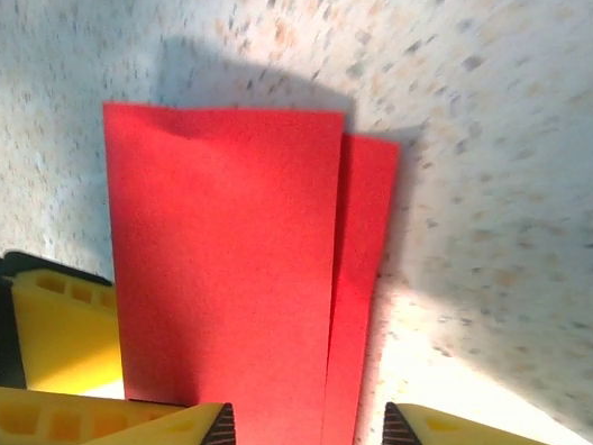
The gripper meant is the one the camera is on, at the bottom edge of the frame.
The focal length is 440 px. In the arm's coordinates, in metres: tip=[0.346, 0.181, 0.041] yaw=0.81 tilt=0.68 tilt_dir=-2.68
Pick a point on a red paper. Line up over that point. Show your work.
Red paper: pixel (222, 196)
Going straight down, the gripper lands at: (385, 365)
Offset right in the picture ≈ -0.046 m
Offset up in the picture ≈ 0.045 m
Picture right, in the arm's axes = (cos(yaw), sin(yaw)) = (cos(0.81), sin(0.81)) = (0.689, 0.724)
Picture up, in the arm's axes = (-sin(yaw), cos(yaw)) = (-0.724, 0.689)
Move = offset right × picture right + offset up × picture up = -0.046 × (0.689, 0.724) + 0.045 × (-0.724, 0.689) = (-0.064, -0.002) m
Target = tip + move = (0.346, 0.181) + (-0.064, -0.002) = (0.282, 0.179) m
Distance to move = √((-0.064)² + (-0.002)²) = 0.064 m
Lined up before the move (within 0.02 m)? 0.064 ≥ 0.02, so no
